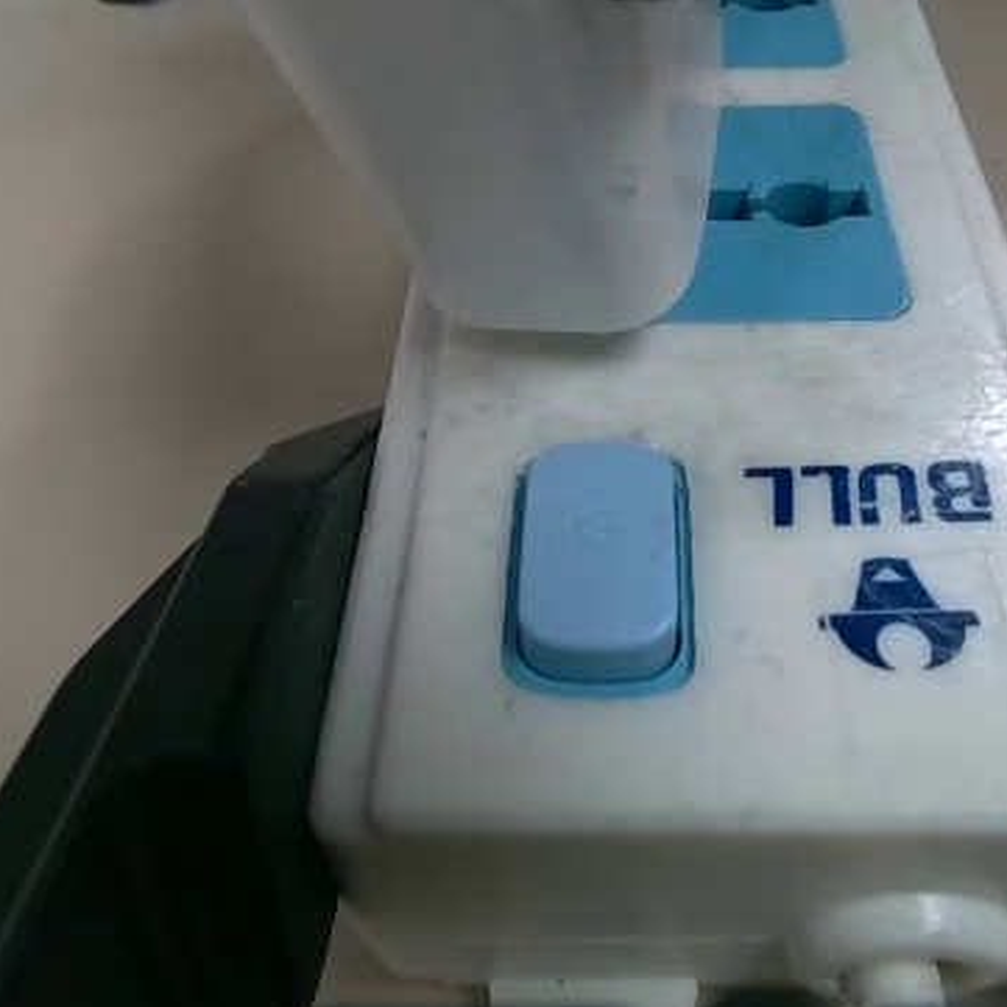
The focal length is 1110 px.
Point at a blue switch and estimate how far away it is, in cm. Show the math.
Pixel: (595, 592)
Opposite edges: (598, 442), (598, 695)
Size in pixels = 695 - 442 = 253 px
True size: about 1.8 cm
Depth = focal length * true size / size in pixels = 1110 * 1.8 / 253 = 7.9 cm
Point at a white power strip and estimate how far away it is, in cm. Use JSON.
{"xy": [818, 813], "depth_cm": 6.6}
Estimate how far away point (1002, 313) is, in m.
0.09
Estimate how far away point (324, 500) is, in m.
0.08
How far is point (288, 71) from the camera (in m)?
0.06
